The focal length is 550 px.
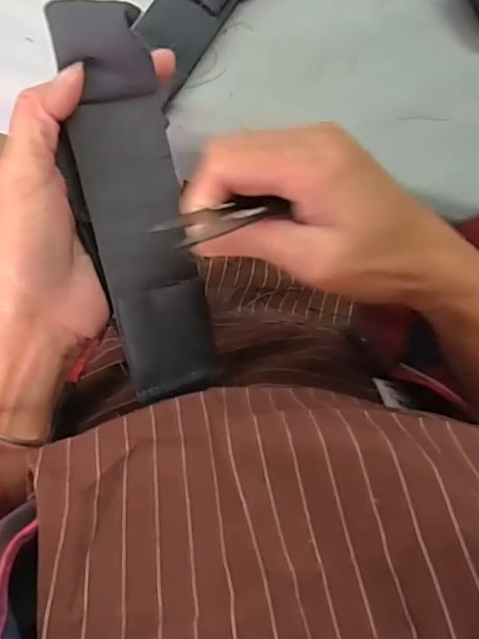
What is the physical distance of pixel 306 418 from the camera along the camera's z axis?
22.7cm

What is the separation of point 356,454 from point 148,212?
14.1 cm

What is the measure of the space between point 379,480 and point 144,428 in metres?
0.09

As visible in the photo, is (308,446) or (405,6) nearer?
(308,446)

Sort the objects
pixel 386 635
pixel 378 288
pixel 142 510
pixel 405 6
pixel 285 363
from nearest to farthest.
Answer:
pixel 386 635 < pixel 142 510 < pixel 378 288 < pixel 285 363 < pixel 405 6

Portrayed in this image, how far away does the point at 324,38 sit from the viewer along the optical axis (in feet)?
1.22

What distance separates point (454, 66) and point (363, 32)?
68 millimetres

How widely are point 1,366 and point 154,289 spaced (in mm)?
76

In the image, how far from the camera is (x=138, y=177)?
0.25 metres

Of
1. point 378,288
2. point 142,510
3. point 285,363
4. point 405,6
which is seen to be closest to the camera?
point 142,510

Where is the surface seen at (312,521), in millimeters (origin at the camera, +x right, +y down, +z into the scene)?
(25, 70, 199)

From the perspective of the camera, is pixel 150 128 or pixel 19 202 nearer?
pixel 19 202

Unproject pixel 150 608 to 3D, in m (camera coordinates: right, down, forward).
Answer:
(-0.028, 0.089, 0.177)

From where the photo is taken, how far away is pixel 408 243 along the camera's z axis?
0.23m

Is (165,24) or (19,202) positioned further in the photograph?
(165,24)

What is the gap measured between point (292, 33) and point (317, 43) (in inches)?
0.72

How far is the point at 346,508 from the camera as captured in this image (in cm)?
19.8

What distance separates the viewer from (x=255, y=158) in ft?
0.71

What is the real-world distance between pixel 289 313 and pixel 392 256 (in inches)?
9.03

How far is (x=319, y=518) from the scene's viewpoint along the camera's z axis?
0.653 ft

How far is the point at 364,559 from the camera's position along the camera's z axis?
0.19 metres

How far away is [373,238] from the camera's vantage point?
218mm

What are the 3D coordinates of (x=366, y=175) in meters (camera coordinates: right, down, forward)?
(0.051, -0.059, 0.222)
